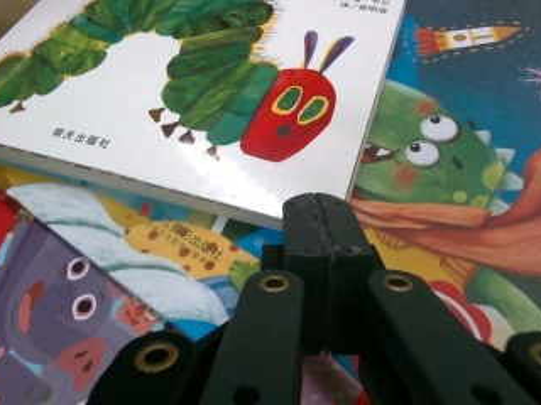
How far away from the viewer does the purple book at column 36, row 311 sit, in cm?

12.9 centimeters

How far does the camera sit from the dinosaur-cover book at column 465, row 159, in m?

0.121 meters

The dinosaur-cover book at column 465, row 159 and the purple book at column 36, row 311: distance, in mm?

156 millimeters

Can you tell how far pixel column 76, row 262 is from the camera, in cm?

13.6 centimeters

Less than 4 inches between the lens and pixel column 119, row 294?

no

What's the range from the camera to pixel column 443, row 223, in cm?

11.1 centimeters

